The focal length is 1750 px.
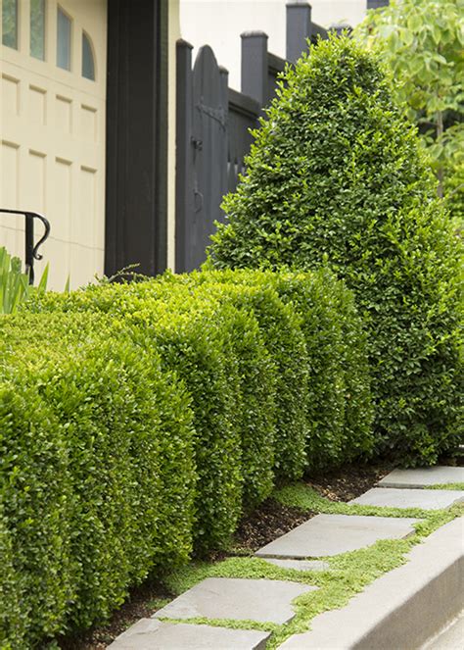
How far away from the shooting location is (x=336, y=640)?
5265 millimetres

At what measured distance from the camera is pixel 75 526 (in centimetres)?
531

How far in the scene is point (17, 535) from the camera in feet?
15.7

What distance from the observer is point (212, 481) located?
6790mm

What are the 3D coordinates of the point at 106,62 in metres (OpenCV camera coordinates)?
(-1.04, -2.17, 14.46)

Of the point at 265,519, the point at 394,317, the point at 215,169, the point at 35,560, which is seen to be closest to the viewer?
the point at 35,560

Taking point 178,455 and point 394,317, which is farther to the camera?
point 394,317

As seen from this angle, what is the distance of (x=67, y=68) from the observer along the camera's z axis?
45.1 ft

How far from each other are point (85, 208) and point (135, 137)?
2.52ft

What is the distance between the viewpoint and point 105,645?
5.49 meters

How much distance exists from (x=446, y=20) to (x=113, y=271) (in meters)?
4.24

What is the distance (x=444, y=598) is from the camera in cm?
662

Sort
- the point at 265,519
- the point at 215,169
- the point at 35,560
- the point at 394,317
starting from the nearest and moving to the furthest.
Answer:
the point at 35,560 → the point at 265,519 → the point at 394,317 → the point at 215,169

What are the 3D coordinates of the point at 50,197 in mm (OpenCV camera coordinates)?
(-1391, -975, 13378)

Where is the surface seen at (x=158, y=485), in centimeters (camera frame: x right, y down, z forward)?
(-26, 56, 607)

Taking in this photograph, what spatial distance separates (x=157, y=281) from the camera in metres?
8.82

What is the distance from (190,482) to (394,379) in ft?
10.8

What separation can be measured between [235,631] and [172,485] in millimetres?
928

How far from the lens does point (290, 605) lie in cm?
590

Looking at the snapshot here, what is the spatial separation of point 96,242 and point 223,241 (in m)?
4.39

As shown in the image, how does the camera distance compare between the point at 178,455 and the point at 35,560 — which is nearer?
the point at 35,560

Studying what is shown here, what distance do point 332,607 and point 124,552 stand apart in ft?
2.35

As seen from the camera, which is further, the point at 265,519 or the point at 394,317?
the point at 394,317
